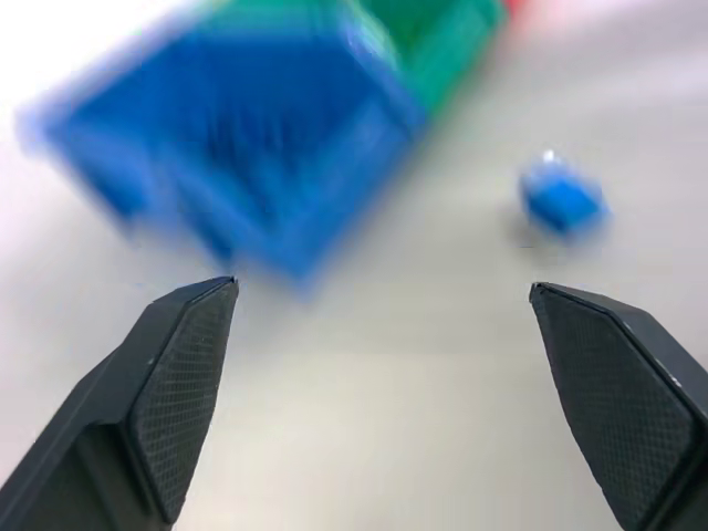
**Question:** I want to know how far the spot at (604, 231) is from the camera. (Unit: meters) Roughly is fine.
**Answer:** 0.19

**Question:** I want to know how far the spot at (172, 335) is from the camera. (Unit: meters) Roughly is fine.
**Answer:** 0.07

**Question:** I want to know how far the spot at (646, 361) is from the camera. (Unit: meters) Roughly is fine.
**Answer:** 0.07

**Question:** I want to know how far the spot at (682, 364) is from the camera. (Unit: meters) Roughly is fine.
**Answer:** 0.06

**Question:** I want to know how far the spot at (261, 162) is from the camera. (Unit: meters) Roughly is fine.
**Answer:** 0.28

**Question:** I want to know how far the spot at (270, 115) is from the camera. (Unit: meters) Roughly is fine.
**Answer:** 0.28

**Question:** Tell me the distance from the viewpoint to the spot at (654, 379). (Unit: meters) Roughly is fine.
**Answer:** 0.06

